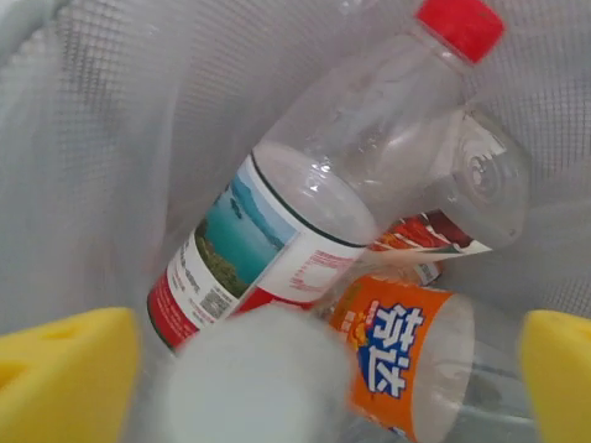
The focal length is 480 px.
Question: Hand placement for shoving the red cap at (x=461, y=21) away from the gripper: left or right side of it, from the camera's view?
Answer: left

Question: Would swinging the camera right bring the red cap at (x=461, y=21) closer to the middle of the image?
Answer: yes

